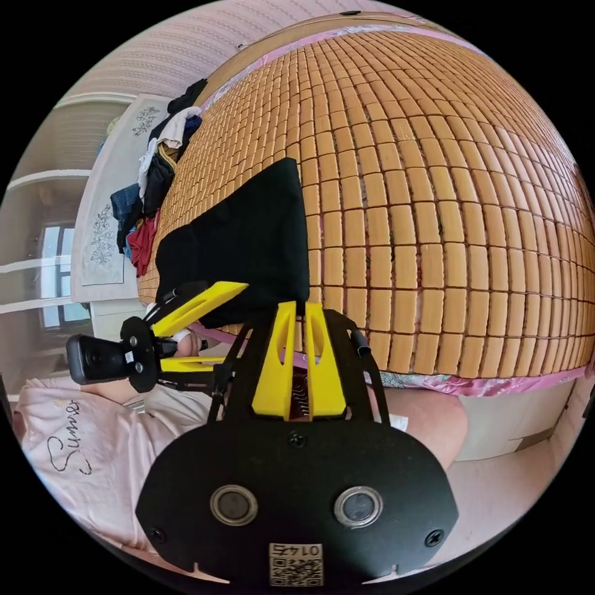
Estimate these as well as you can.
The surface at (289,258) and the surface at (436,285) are 6.0 in apart.
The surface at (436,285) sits 4.9 in from the camera.
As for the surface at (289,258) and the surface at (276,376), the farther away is the surface at (289,258).
